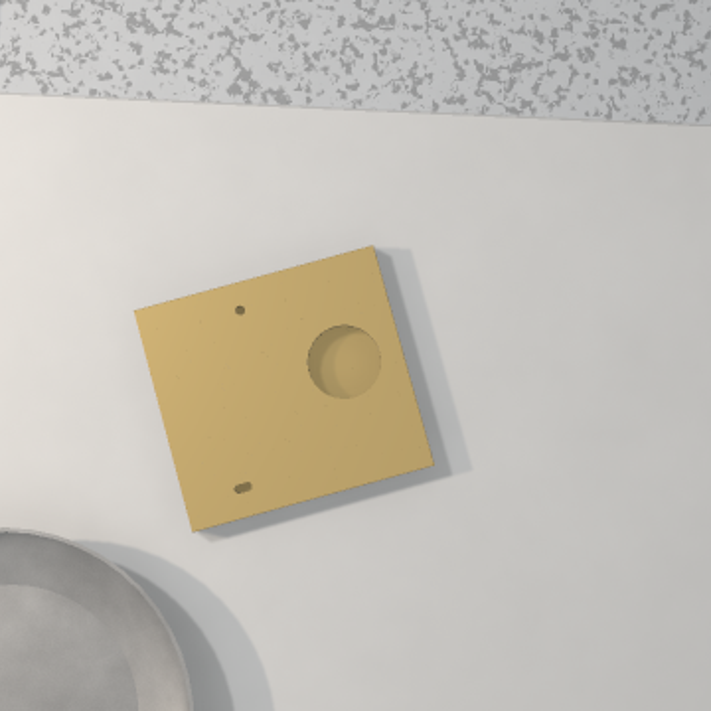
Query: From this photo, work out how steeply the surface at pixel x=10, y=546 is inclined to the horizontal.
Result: 31 degrees
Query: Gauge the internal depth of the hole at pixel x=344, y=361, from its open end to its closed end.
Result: 0.3 in
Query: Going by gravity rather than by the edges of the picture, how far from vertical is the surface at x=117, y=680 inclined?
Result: 90 degrees
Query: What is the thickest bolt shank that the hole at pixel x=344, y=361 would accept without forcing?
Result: 1.7 in
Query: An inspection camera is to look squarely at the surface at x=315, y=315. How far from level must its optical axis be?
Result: 90 degrees
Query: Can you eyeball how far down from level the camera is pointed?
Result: 86 degrees
